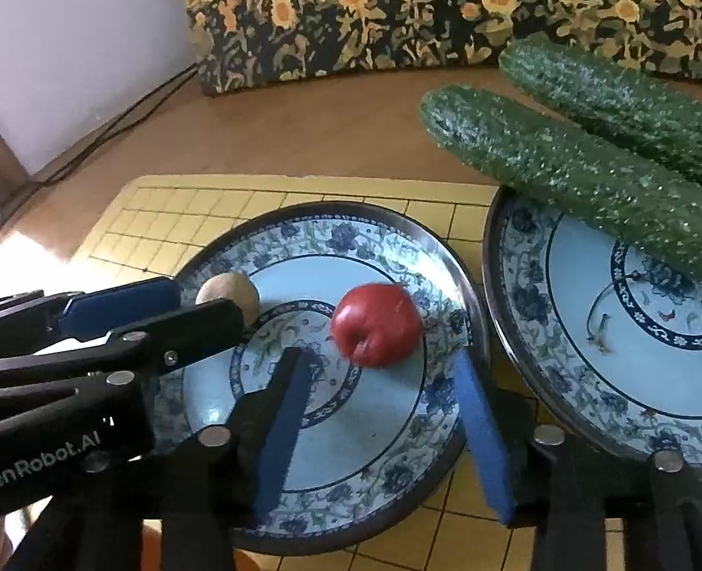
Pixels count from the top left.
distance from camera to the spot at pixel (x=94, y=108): 39.7 cm
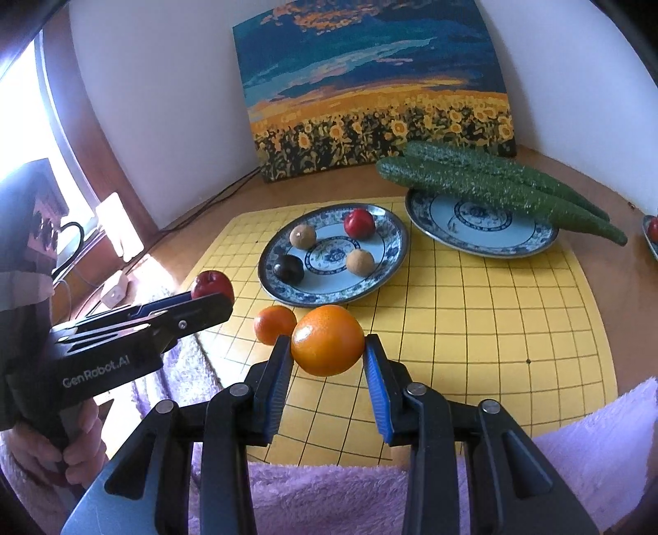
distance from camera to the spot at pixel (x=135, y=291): 33.8 cm
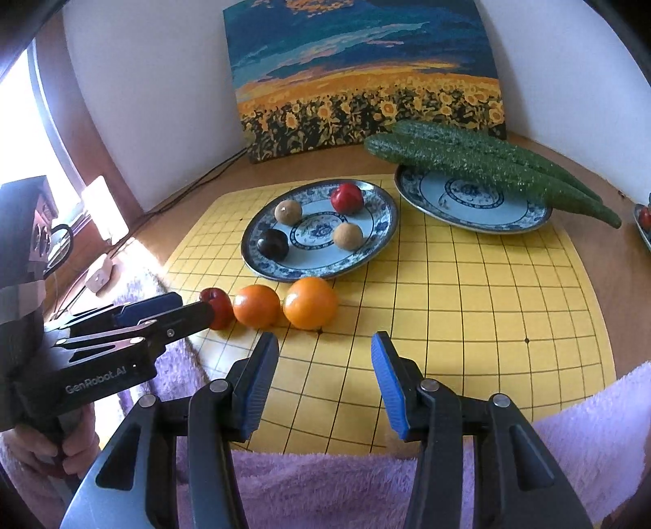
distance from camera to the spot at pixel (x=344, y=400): 13.0 cm
